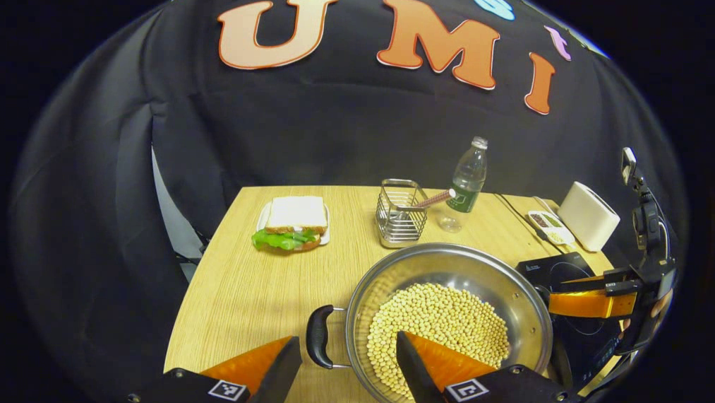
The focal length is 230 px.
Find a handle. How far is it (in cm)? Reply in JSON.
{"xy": [317, 330], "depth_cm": 18.3}
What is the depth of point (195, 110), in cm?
43.0
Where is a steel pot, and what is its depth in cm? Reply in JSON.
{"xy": [452, 265], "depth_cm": 29.9}
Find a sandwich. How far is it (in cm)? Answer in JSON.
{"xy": [296, 226], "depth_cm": 34.0}
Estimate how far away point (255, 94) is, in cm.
43.7
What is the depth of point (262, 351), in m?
0.108
